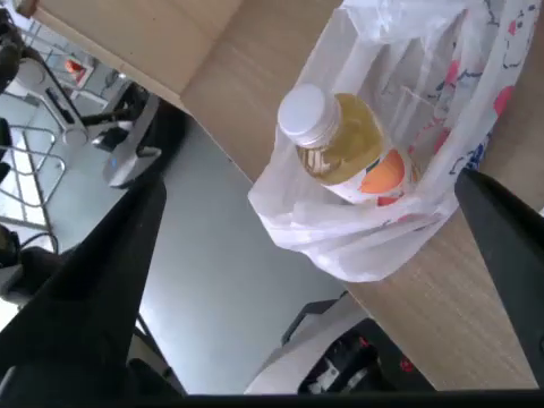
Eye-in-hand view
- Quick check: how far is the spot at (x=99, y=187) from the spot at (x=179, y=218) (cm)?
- 87 centimeters
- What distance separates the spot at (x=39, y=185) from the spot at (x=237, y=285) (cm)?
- 221 centimeters
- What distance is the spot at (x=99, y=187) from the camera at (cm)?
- 233 centimeters
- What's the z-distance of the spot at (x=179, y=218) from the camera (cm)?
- 177 centimeters
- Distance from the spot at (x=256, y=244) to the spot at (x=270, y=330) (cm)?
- 33 centimeters
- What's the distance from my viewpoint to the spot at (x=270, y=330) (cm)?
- 129 centimeters
